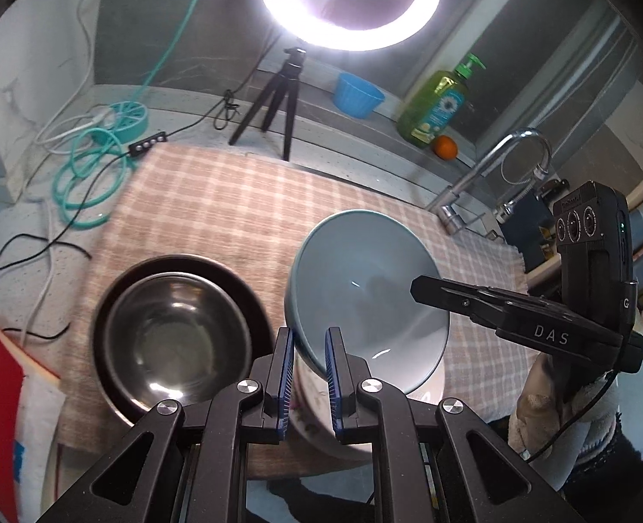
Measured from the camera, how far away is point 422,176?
0.629m

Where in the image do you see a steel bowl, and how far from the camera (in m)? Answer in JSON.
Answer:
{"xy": [172, 337], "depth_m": 0.178}

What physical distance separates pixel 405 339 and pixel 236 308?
0.125m

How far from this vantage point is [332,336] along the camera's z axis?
11.0 centimetres

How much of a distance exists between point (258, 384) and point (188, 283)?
5.36 inches

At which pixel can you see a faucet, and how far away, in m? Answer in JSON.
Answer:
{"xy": [482, 165], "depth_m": 0.420}

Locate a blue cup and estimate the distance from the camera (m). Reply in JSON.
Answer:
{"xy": [357, 94], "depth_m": 0.451}

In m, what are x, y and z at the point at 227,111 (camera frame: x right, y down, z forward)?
(-0.149, -0.244, 0.360)

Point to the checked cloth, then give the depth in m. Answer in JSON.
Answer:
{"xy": [237, 204], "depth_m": 0.323}

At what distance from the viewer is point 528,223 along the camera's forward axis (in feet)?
2.048

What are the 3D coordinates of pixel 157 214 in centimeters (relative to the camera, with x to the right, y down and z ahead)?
(-19.2, -5.7, 26.5)

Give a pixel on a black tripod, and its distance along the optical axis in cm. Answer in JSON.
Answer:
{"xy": [280, 96], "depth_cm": 38.6}

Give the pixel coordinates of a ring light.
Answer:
(349, 36)

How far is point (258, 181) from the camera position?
36.0 cm

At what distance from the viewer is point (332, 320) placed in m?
0.152

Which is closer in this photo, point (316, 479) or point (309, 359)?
point (309, 359)

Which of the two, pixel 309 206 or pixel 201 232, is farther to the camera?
pixel 309 206

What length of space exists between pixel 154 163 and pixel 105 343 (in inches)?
10.25

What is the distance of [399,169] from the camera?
604mm

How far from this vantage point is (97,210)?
25.5cm

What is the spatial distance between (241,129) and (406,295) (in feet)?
1.282

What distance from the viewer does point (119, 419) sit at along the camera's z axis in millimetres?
152
